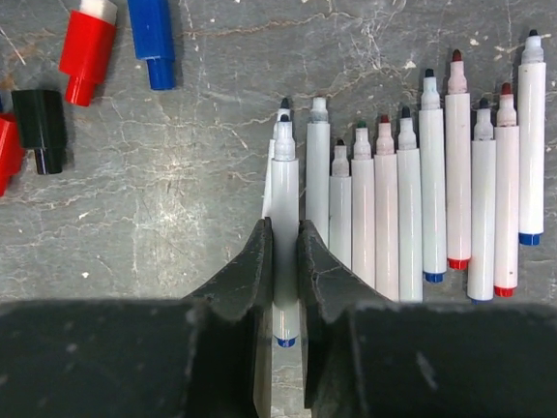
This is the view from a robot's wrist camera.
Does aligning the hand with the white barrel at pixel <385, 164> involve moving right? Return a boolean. True
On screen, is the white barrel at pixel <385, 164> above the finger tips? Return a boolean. True.
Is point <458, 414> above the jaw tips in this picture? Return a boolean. False.
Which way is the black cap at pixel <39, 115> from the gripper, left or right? Left.
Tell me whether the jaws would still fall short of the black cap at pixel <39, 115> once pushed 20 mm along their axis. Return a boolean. True
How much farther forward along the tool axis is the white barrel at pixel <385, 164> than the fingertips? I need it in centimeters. Around 2.1 cm.
